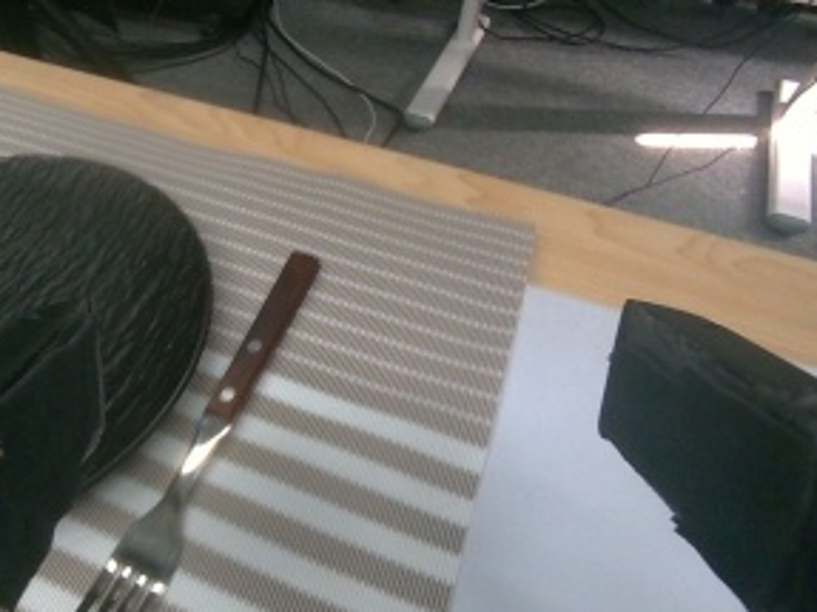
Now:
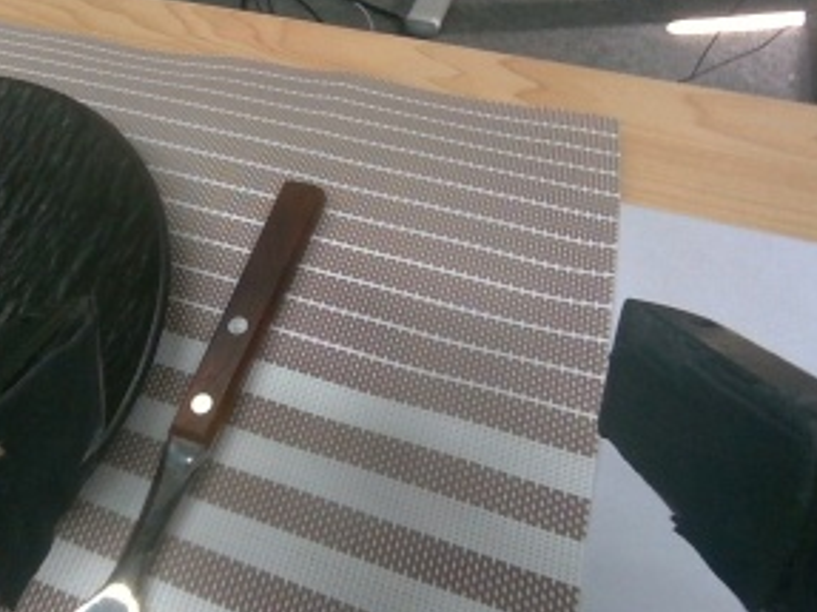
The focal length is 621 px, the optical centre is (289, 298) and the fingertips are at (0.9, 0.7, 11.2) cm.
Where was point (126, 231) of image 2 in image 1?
[182, 277]
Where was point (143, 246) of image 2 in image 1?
[194, 287]
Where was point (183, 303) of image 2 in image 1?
[218, 330]
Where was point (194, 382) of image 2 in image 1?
[223, 380]
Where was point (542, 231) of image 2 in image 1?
[470, 300]
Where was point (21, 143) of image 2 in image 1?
[107, 209]
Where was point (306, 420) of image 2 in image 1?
[299, 413]
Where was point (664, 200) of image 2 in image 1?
[562, 285]
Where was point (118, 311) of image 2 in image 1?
[175, 329]
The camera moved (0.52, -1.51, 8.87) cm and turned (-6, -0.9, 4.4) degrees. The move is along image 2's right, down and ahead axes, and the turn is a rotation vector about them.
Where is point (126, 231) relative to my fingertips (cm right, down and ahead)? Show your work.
In image 1: (182, 277)
Lens distortion: small
With the camera's turn undone = (182, 277) rotated by (6, 0.9, -4.4) degrees = (187, 220)
Disparity in x = 187 − 126 = 61 px
Pixels from centre = 187 − 289 = -102 px
Depth = (focal length × move right − pixels from centre × move ahead) ÷ disparity = (621 × 0.52 − (-102) × 8.87) ÷ 61 = (322.92 − (-904.74)) ÷ 61 = 1227.66 ÷ 61 = 20.1 cm
Right of the camera = (x − centre x) × depth ÷ focal length = (126 − 289) × 20.1 ÷ 621 = -5.3 cm
Down from the camera = (y − centre y) × depth ÷ focal length = (231 − 298) × 20.1 ÷ 621 = -2.2 cm
From the fingertips = (right, down, depth) − fingertips = (-5.3, -2.2, 20.1) − (0.9, 0.7, 11.2) = (-6.2, -2.9, 8.9) cm
Is that point where the fingertips would close? no
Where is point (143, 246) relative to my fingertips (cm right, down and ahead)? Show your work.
In image 1: (194, 287)
Lens distortion: small
With the camera's turn undone = (194, 287) rotated by (6, 0.9, -4.4) degrees = (200, 229)
Disparity in x = 200 − 143 = 57 px
Pixels from centre = 200 − 289 = -89 px
Depth = (focal length × move right − pixels from centre × move ahead) ÷ disparity = (621 × 0.52 − (-89) × 8.87) ÷ 57 = (322.92 − (-789.43)) ÷ 57 = 1112.35 ÷ 57 = 19.5 cm
Right of the camera = (x − centre x) × depth ÷ focal length = (143 − 289) × 19.5 ÷ 621 = -4.6 cm
Down from the camera = (y − centre y) × depth ÷ focal length = (246 − 298) × 19.5 ÷ 621 = -1.6 cm
From the fingertips = (right, down, depth) − fingertips = (-4.6, -1.6, 19.5) − (0.9, 0.7, 11.2) = (-5.5, -2.3, 8.3) cm
Is that point where the fingertips would close? no
